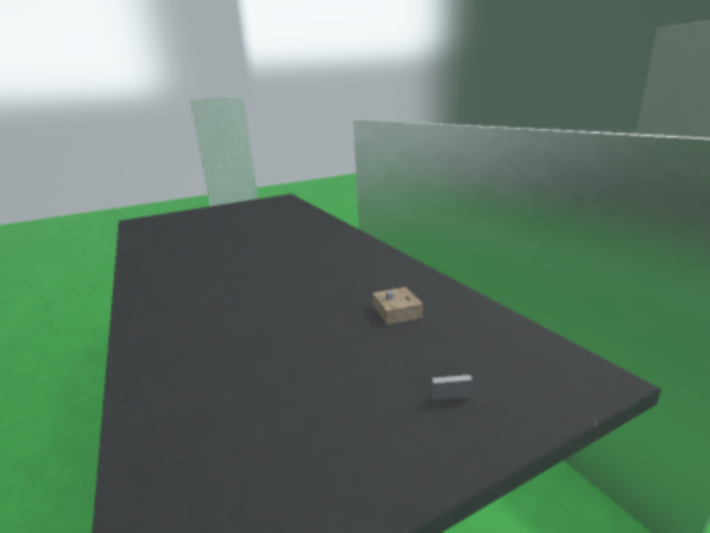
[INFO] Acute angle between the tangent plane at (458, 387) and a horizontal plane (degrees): 89
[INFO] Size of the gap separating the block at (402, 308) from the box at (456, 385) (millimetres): 199
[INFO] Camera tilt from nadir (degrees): 67
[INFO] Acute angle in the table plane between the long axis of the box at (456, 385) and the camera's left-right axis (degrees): 4
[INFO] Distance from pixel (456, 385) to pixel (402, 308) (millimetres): 215
